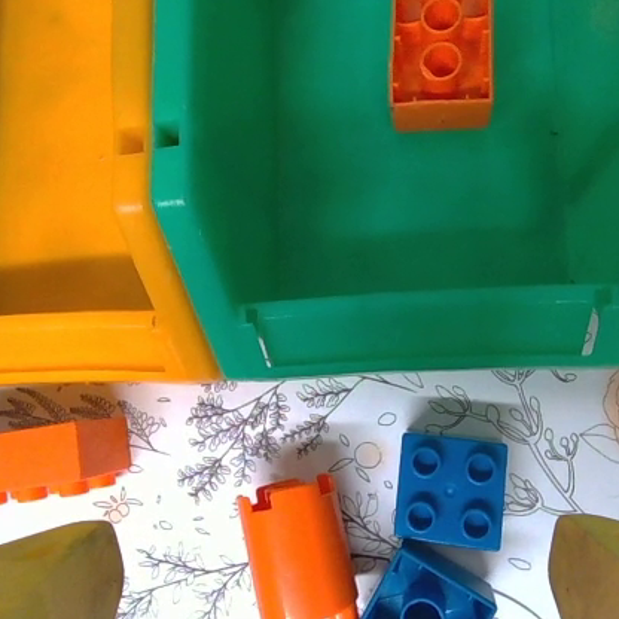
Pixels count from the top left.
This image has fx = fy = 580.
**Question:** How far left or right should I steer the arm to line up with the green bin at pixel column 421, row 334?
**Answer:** Measured sideways from the fingers, the position of the green bin is 2.5cm to the right.

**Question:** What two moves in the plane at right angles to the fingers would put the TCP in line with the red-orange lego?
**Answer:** Relative to where the gripper currently aims, the red-orange lego lies 1.0cm to the left and 6.3cm down.

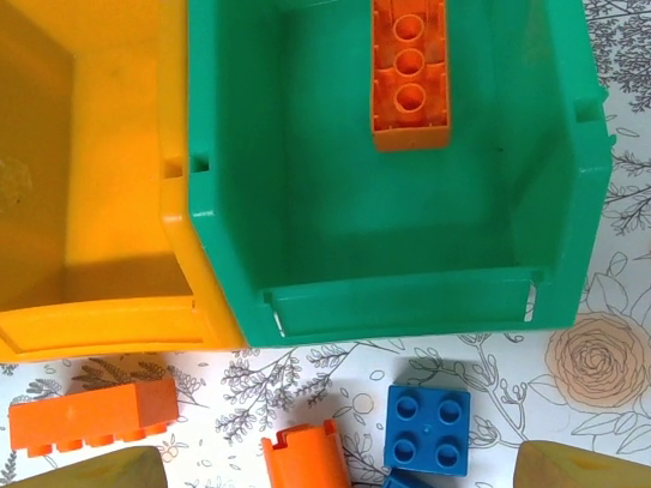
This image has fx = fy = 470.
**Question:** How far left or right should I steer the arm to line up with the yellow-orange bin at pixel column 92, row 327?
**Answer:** Measured sideways from the fingers, the position of the yellow-orange bin at pixel column 92, row 327 is 9.9cm to the left.

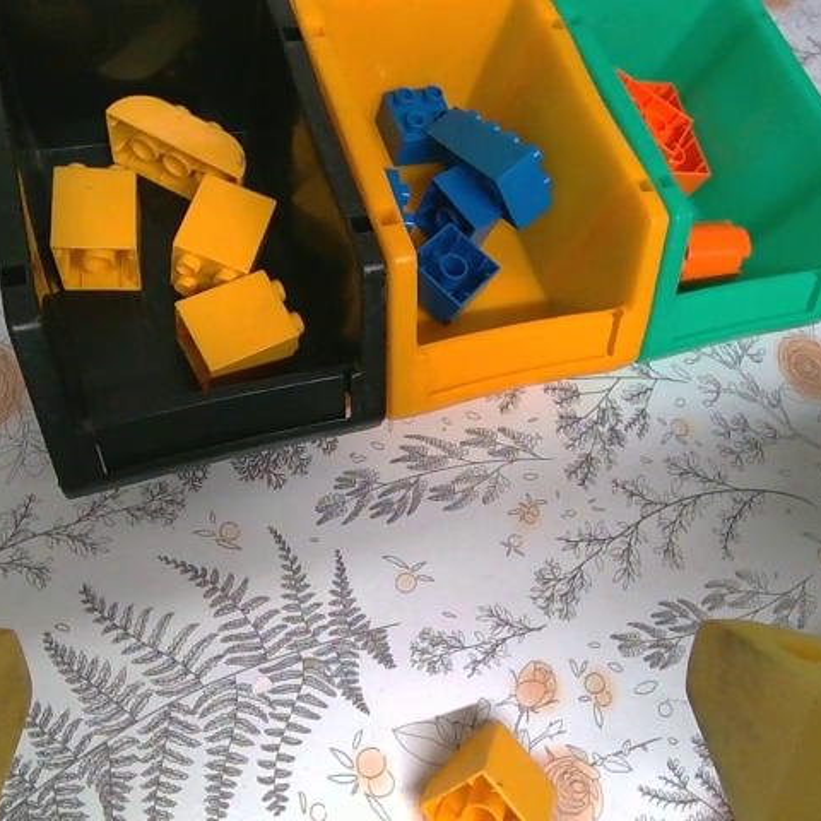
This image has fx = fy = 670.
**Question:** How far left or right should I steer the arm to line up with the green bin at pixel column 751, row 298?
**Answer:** Measured sideways from the fingers, the position of the green bin at pixel column 751, row 298 is 18.5cm to the right.

